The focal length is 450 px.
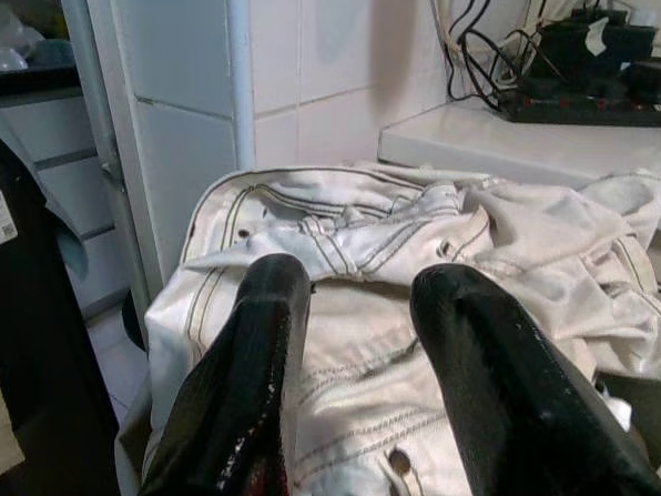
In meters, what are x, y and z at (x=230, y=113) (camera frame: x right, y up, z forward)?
(-0.077, 0.103, 0.344)

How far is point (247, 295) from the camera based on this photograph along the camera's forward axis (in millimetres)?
82

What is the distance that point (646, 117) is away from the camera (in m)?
0.616

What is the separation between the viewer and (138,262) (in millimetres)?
493

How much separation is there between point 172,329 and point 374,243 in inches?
4.33

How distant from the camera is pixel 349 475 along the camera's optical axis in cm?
15.0

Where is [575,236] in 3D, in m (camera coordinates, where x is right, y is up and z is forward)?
(0.164, 0.007, 0.299)

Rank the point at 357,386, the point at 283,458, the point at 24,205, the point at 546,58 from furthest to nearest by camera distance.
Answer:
1. the point at 546,58
2. the point at 24,205
3. the point at 357,386
4. the point at 283,458

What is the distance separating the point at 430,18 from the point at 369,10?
14.5 cm

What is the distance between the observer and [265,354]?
6.6cm

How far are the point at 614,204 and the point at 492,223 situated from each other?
0.174 meters

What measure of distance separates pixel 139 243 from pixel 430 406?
15.16 inches

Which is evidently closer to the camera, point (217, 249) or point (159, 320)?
point (159, 320)

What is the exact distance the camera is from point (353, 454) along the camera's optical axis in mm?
154

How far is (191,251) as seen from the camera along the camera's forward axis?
30.6 cm

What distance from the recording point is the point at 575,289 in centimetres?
27.0

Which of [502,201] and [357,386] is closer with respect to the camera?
[357,386]

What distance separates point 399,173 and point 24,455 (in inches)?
19.55

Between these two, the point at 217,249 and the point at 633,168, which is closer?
the point at 217,249

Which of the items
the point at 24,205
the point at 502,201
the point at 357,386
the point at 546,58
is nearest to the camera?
the point at 357,386

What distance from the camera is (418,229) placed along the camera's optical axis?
249 millimetres

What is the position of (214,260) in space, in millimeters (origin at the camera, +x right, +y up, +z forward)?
(-61, -7, 236)

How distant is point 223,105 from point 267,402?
321mm
